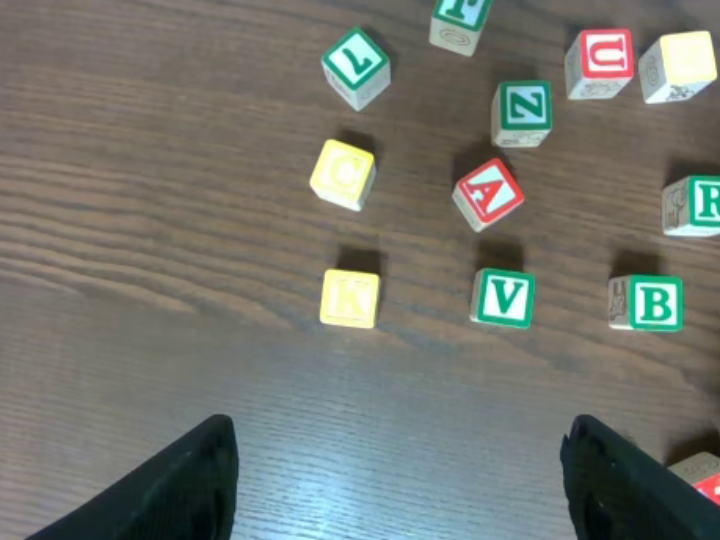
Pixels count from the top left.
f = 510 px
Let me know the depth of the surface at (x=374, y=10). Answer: 33.0 cm
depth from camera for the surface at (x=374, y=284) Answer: 28.4 cm
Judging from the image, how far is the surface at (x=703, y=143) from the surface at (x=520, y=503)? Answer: 25.0 cm
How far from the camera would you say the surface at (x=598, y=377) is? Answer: 29.9 cm
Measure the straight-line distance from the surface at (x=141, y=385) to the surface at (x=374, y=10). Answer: 27.9 cm
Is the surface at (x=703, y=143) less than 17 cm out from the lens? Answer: No
